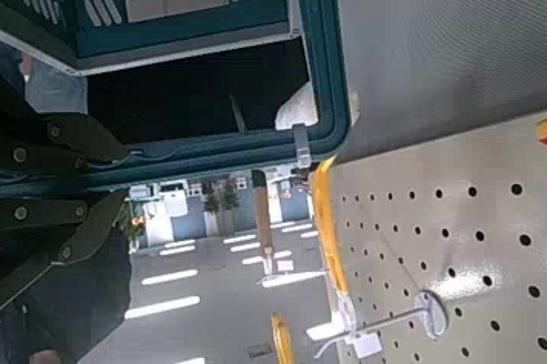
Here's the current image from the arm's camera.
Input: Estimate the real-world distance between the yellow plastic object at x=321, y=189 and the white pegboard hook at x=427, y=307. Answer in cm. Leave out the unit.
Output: 13.1
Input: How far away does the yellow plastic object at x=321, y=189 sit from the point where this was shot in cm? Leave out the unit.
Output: 24.0
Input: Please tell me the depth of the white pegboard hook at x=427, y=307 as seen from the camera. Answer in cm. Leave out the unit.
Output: 26.3
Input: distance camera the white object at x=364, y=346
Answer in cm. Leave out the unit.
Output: 24.3
